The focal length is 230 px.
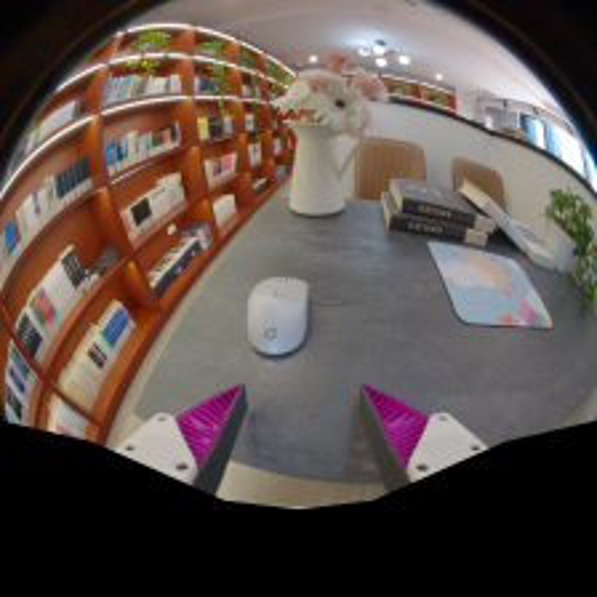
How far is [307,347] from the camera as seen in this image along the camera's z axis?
0.775 feet

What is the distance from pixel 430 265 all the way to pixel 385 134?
1210 millimetres

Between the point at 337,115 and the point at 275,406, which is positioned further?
the point at 337,115

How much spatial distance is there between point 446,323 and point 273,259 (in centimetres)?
26.6

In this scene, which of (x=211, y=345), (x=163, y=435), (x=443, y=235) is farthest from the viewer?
(x=443, y=235)

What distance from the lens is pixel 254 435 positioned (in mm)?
170

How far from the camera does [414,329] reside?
0.797 feet

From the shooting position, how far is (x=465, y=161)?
0.763m

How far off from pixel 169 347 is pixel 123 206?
4.637 ft

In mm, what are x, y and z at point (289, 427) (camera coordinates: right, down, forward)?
(-9, 110, 175)

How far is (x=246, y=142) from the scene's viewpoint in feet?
6.421

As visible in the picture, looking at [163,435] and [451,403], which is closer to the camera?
[163,435]

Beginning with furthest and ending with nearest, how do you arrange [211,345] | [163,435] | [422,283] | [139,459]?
1. [422,283]
2. [211,345]
3. [163,435]
4. [139,459]

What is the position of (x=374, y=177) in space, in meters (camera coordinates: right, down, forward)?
(0.423, -0.679, 1.141)

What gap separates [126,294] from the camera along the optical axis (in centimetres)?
119.6

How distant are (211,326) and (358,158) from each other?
1.224 meters

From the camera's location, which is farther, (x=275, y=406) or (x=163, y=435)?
(x=275, y=406)

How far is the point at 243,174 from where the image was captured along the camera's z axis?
7.055 feet

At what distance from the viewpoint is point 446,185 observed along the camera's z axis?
45.03 inches

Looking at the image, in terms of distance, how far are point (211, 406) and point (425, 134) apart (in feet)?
5.175

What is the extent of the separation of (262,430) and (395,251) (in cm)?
32.8

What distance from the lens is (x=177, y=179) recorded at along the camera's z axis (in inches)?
54.50

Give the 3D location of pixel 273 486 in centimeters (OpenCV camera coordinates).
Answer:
(-9.9, 71.6, 65.7)
